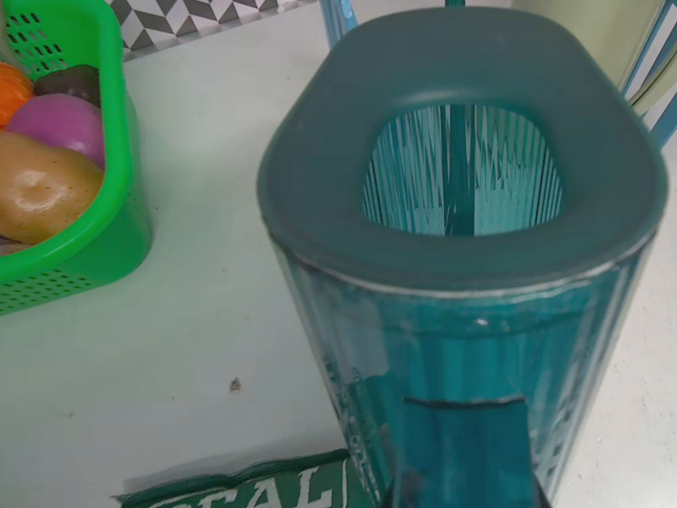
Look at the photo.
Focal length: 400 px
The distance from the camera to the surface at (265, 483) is 28 cm.
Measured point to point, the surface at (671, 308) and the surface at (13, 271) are 50 cm apart.
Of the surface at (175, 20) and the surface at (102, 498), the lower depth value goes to the surface at (102, 498).
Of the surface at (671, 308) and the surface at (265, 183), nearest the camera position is the surface at (265, 183).
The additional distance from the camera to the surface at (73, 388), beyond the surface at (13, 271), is 6 cm.
